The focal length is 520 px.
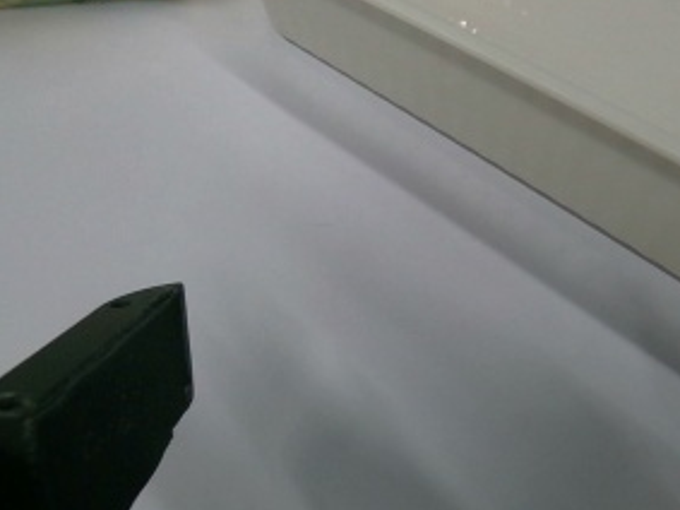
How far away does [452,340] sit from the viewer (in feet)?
0.40

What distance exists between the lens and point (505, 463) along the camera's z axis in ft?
0.36

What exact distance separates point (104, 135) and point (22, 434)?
133 millimetres

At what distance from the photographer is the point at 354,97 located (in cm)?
16.0

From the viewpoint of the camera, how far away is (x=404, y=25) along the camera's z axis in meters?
0.12

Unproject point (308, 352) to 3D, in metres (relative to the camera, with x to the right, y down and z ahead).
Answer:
(-0.007, 0.023, 0.127)

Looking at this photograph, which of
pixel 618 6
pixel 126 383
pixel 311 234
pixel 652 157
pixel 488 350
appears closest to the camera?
pixel 126 383

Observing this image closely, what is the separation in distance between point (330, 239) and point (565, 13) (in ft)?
0.36

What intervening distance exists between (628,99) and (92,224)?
0.519 ft

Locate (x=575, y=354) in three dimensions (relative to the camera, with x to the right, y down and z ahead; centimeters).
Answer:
(5.5, 2.3, 11.6)

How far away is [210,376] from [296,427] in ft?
0.08

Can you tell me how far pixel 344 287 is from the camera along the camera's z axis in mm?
133

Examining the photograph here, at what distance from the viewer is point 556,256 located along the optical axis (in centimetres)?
12.8

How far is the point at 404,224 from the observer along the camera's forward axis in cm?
13.8

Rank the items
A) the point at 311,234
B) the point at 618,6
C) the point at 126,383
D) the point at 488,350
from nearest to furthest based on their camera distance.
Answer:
the point at 126,383
the point at 488,350
the point at 311,234
the point at 618,6

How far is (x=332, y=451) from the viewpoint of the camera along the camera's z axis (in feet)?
0.38

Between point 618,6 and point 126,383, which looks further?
point 618,6

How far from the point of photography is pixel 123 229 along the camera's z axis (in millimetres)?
151

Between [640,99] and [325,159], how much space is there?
9.4 centimetres

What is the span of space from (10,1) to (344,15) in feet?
0.43

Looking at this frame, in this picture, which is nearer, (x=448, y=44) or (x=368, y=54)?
(x=448, y=44)

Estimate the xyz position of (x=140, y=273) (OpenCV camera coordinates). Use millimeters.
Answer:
(-52, 5, 144)
